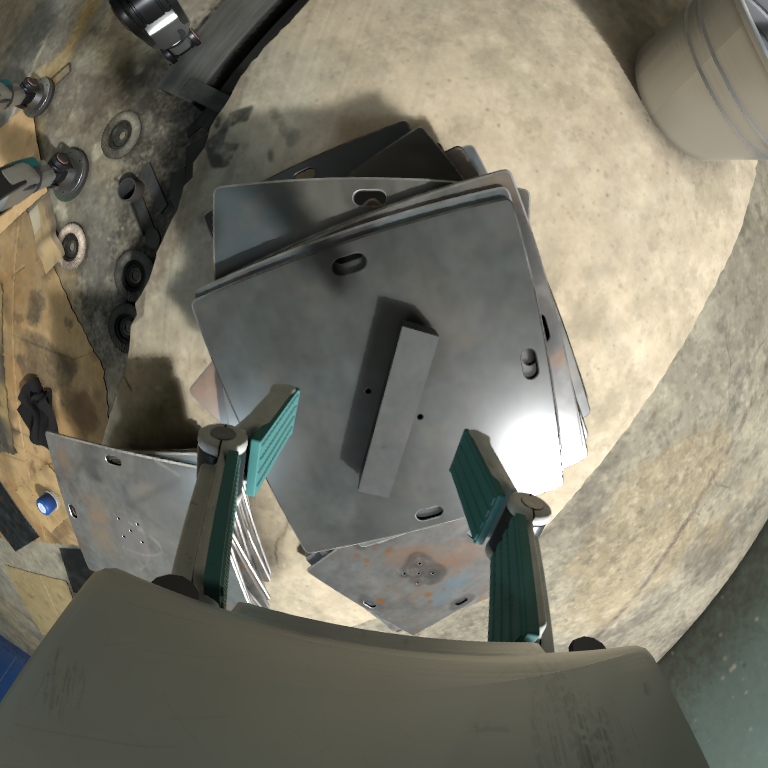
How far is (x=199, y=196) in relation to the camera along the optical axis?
0.415 metres

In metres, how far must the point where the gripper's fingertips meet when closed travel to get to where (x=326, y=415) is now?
0.133

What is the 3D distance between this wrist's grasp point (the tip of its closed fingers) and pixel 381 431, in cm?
10.3

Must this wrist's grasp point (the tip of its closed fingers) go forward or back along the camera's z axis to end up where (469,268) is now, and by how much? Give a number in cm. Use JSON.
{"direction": "forward", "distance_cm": 9.1}

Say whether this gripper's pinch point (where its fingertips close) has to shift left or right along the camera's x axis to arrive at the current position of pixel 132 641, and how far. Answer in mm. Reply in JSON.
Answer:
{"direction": "left", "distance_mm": 28}

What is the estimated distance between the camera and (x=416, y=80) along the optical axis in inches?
14.63

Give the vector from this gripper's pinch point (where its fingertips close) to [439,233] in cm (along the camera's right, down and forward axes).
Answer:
(4.1, -13.1, 8.3)

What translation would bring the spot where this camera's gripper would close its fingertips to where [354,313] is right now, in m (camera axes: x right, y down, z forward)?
(-0.018, -0.077, 0.101)

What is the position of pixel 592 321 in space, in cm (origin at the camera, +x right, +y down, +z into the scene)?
(27.9, -8.4, 46.6)

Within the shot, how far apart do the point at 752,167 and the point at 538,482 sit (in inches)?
26.36

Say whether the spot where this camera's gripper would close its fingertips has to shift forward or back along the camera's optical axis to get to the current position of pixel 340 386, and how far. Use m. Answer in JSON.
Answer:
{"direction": "forward", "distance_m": 0.118}

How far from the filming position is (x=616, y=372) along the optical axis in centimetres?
48.8

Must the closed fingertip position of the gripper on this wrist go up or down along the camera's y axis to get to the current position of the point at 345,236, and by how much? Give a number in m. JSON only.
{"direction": "up", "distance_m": 0.131}

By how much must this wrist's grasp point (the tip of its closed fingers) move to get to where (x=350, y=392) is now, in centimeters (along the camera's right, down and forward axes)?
(-2.2, -2.1, 12.0)

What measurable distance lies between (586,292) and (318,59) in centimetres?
45.6

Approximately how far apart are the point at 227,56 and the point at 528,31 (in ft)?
1.484

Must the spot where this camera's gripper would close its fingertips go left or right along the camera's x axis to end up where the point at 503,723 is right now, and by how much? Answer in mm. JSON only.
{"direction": "right", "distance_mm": 18}

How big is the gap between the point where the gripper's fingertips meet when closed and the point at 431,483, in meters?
0.162

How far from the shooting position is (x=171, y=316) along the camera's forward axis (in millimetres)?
463

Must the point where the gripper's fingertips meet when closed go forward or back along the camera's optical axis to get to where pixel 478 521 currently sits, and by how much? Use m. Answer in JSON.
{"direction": "back", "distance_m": 0.032}
